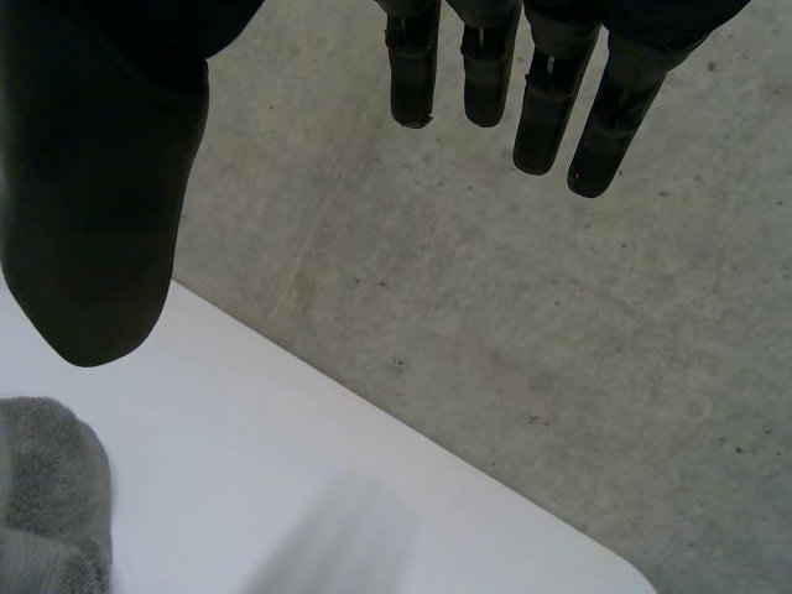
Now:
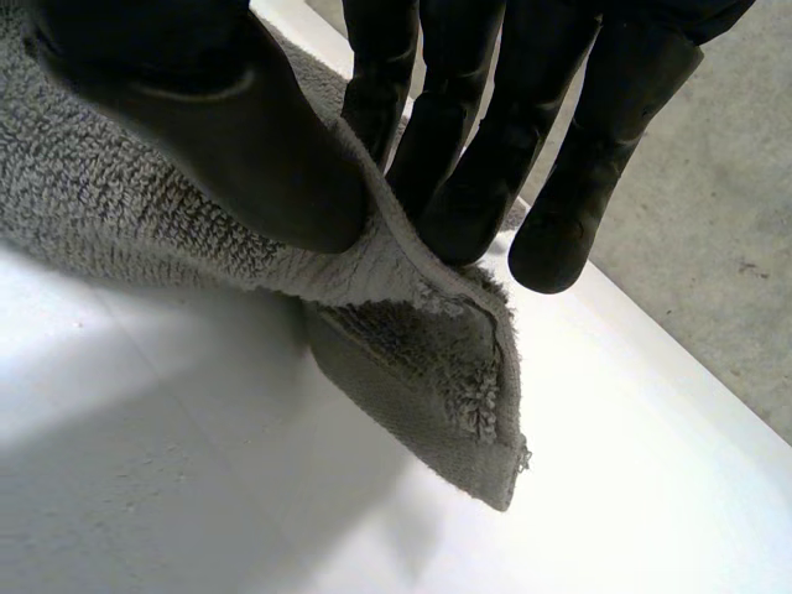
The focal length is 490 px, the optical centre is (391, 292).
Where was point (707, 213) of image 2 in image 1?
[495, 385]
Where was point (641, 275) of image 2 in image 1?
[465, 439]
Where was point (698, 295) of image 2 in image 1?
[509, 446]
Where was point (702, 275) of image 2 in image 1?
[506, 431]
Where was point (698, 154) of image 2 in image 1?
[475, 344]
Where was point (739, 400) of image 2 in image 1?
[560, 525]
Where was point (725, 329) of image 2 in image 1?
[536, 468]
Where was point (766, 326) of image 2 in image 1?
[560, 460]
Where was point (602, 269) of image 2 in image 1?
[435, 440]
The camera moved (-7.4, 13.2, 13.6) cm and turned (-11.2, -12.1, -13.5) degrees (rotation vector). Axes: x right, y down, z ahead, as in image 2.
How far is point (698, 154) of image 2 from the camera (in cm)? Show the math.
In image 1: (475, 344)
Lens distortion: small
With the camera's turn undone = (475, 344) rotated by (11.2, 12.1, 13.5) degrees = (582, 281)
Shift in y = 281 - 154 = 127 px
Pixels from centre = 281 - 292 = -11 px
Depth = (focal length * move down - pixels from centre * move ahead) / shift = (490 * 13.2 - (-11) * 13.6) / 127 = (6468 - (-149.6)) / 127 = 6617.6 / 127 = 52.1 cm
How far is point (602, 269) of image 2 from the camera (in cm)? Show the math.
In image 1: (435, 440)
Lens distortion: small
With the camera's turn undone = (435, 440) rotated by (11.2, 12.1, 13.5) degrees = (513, 362)
Shift in y = 362 - 269 = 93 px
Pixels from centre = 362 - 292 = 70 px
Depth = (focal length * move down - pixels from centre * move ahead) / shift = (490 * 13.2 - 70 * 13.6) / 93 = (6468 - 952) / 93 = 5516 / 93 = 59.3 cm
